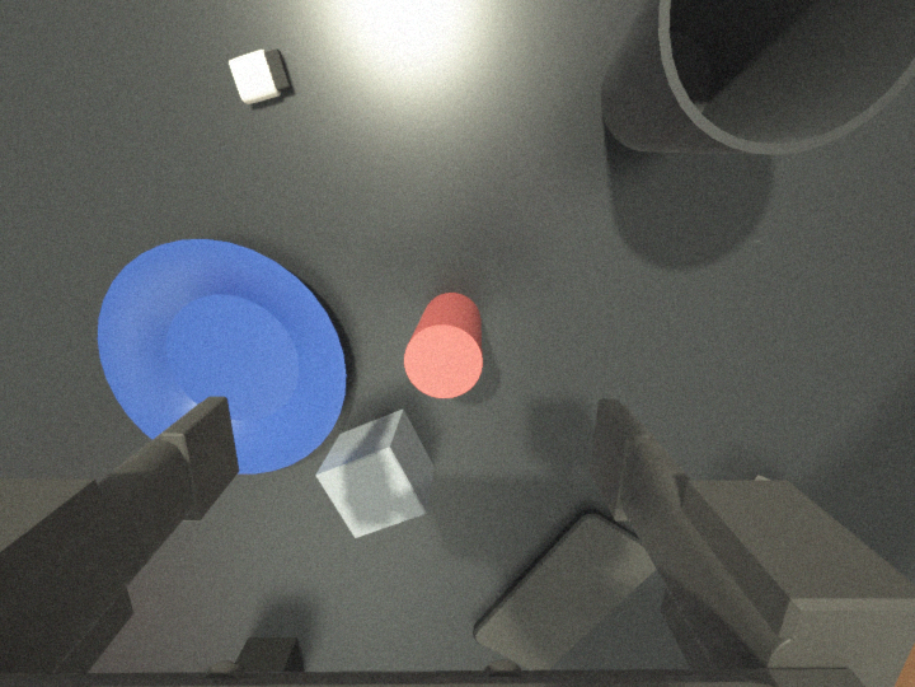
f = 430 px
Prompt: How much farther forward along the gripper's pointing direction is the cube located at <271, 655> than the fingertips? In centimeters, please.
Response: 12.8 centimeters

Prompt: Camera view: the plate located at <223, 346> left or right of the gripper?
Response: left

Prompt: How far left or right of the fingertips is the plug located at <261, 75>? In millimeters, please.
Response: 83 millimeters left

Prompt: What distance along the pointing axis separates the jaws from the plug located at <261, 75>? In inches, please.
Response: 5.1 inches

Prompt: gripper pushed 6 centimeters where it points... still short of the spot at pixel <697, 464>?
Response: yes

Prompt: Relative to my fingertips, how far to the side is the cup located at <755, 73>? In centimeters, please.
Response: 14.1 centimeters right

